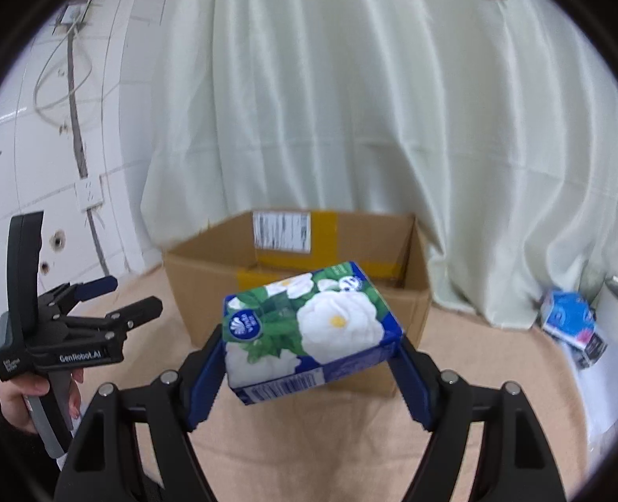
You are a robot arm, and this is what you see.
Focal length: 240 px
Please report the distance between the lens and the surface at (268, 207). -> 49.0 centimeters.
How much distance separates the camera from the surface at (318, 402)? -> 26.0 centimeters.
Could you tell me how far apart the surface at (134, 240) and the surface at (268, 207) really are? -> 41.7 centimeters.
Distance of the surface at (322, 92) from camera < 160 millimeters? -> No.
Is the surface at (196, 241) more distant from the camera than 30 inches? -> No.
